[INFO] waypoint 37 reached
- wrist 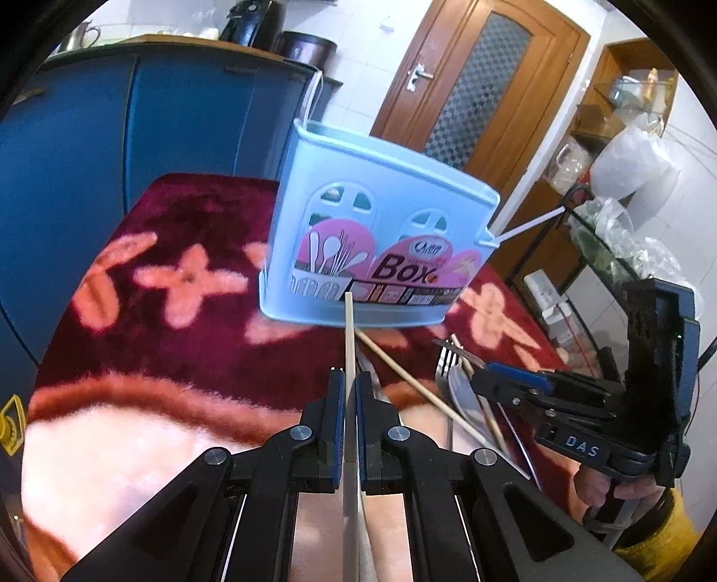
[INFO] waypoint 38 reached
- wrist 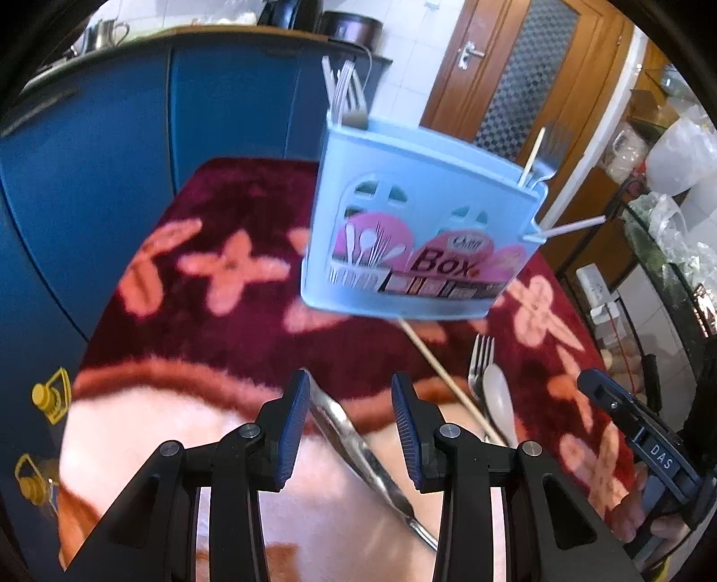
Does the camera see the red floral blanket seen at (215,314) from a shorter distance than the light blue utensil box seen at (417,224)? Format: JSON {"answer": false}
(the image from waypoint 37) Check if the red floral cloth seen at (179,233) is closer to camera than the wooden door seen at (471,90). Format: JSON {"answer": true}
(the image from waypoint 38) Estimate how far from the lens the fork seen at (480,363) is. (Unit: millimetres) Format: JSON {"answer_mm": 206}
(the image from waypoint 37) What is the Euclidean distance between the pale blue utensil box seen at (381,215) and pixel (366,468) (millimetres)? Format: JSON {"answer_mm": 141}
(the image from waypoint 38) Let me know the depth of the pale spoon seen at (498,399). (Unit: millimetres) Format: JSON {"answer_mm": 185}
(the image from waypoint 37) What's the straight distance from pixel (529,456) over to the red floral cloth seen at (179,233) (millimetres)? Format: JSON {"answer_mm": 398}
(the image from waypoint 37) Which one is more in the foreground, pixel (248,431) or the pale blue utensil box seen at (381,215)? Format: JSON {"answer": "pixel (248,431)"}
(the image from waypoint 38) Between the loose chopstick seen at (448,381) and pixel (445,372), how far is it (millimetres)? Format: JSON {"answer_mm": 11}
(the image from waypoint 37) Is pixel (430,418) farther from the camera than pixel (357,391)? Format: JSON {"answer": true}
